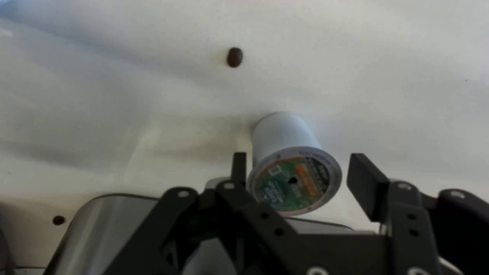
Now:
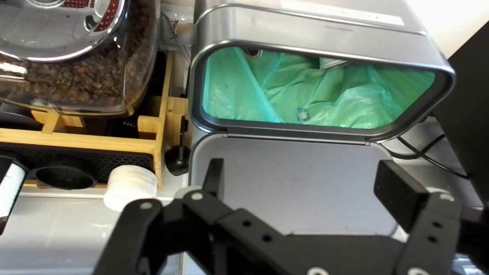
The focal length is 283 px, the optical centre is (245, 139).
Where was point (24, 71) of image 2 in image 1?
out of view
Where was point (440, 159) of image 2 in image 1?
out of view
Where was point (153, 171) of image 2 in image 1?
out of view
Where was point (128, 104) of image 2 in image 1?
out of view
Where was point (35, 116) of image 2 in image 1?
out of view
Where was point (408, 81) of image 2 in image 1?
out of view
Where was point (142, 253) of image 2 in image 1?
on the gripper
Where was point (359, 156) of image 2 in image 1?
out of view
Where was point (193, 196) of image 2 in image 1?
on the gripper
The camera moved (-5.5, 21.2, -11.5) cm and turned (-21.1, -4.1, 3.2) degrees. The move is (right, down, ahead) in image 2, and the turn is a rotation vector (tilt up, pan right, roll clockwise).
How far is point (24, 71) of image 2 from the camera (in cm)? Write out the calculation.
In image 1: out of view, so can't triangulate
Depth by eye ≈ 26.1 cm
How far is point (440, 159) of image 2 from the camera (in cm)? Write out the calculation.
In image 1: out of view, so can't triangulate
Depth by eye ≈ 62.9 cm
